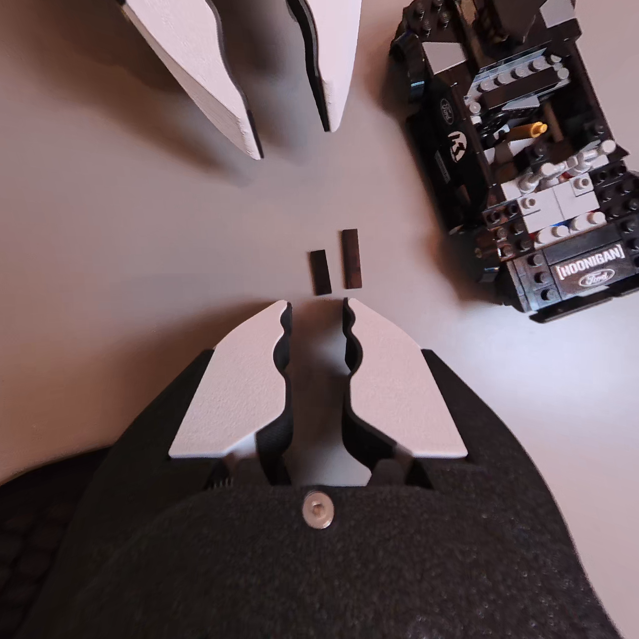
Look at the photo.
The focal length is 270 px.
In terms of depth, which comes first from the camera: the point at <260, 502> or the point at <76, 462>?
The point at <260, 502>.
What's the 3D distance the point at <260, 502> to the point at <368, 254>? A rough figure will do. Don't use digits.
Thirteen centimetres.
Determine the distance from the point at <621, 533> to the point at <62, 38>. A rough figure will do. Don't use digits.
Forty-one centimetres.
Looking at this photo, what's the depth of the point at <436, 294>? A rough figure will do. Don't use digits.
Fifteen centimetres.
